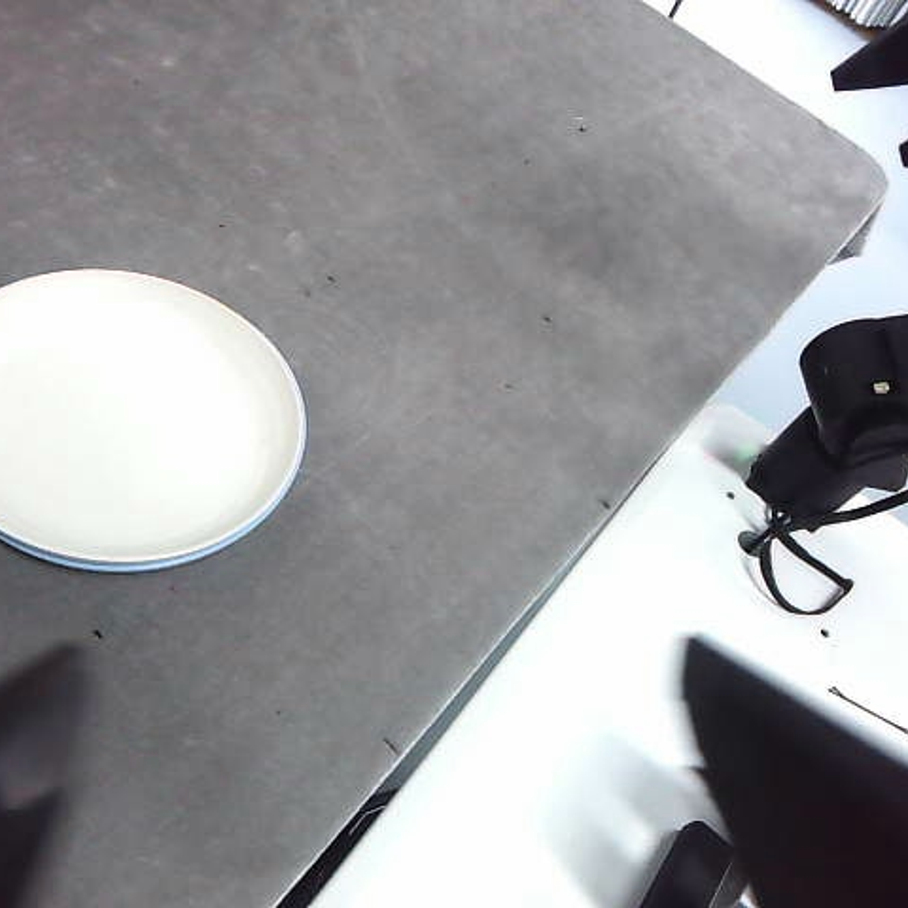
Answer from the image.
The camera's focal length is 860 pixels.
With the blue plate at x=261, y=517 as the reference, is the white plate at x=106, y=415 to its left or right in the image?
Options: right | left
left
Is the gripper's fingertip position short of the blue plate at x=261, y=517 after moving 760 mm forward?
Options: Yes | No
No
